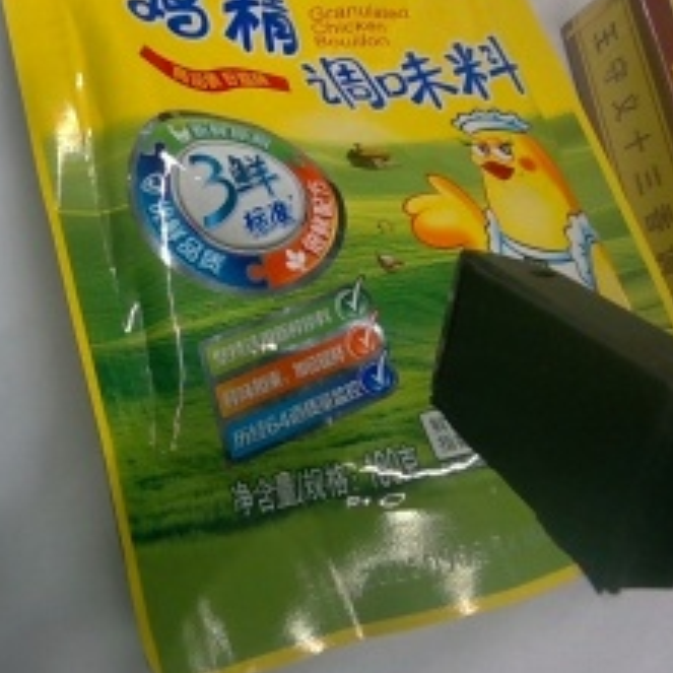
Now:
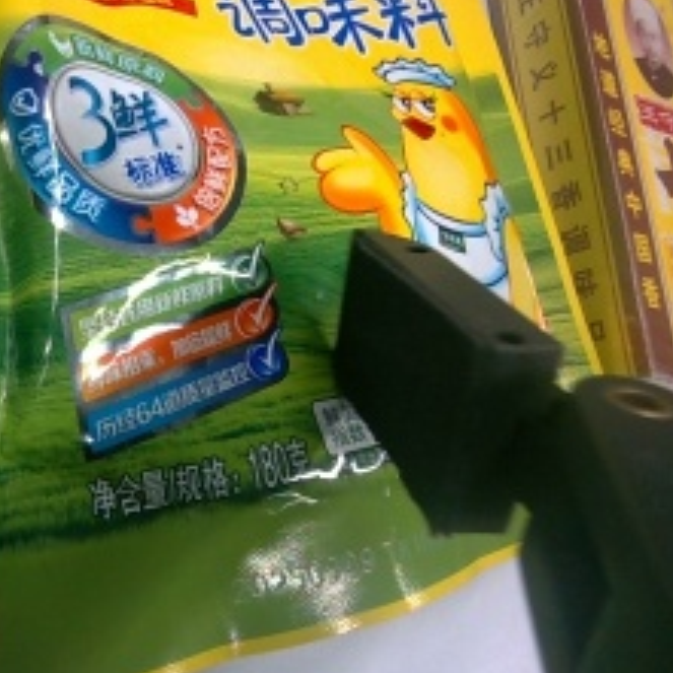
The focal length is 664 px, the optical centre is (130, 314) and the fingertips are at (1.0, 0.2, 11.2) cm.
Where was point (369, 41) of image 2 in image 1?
[445, 97]
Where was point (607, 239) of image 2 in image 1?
out of view
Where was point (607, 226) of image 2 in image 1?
out of view
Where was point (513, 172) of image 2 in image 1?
[597, 200]
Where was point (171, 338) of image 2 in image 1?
[292, 362]
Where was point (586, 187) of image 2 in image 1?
out of view
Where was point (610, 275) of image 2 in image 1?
out of view
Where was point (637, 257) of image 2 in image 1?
out of view
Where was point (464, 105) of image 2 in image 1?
[541, 145]
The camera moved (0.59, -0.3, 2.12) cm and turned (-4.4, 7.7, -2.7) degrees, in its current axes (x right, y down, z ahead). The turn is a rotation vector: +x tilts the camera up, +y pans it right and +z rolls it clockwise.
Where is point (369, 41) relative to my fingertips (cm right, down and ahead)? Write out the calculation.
Match in image 1: (445, 97)
Lens distortion: small
Without the rotation = (445, 97) rotated by (4.4, -7.7, 2.7) degrees = (359, 65)
Disparity in y = 65 − 41 = 24 px
Pixels from centre = 65 − 314 = -249 px
Depth = (focal length × move down − pixels from centre × move ahead) ÷ disparity = (664 × (-0.3) − (-249) × 2.12) ÷ 24 = (-199.2 − (-527.88)) ÷ 24 = 328.68 ÷ 24 = 13.7 cm
Right of the camera = (x − centre x) × depth ÷ focal length = (369 − 130) × 13.7 ÷ 664 = 4.9 cm
Down from the camera = (y − centre y) × depth ÷ focal length = (41 − 314) × 13.7 ÷ 664 = -5.6 cm
Offset = (right, down, depth) − fingertips = (4.9, -5.6, 13.7) − (1.0, 0.2, 11.2) = (3.9, -5.8, 2.5) cm
Would closing now pinch that exact spot? no
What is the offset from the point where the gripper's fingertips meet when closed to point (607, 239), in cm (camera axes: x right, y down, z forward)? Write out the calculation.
Match in image 1: out of view, so can't triangulate
Depth by eye ≈ 15.7 cm
Right of the camera = (x − centre x) × depth ÷ focal length = (607 − 130) × 15.7 ÷ 664 = 11.3 cm
Down from the camera = (y − centre y) × depth ÷ focal length = (239 − 314) × 15.7 ÷ 664 = -1.8 cm
Offset = (right, down, depth) − fingertips = (11.3, -1.8, 15.7) − (1.0, 0.2, 11.2) = (10.3, -2.0, 4.5) cm
Would closing now pinch that exact spot? no
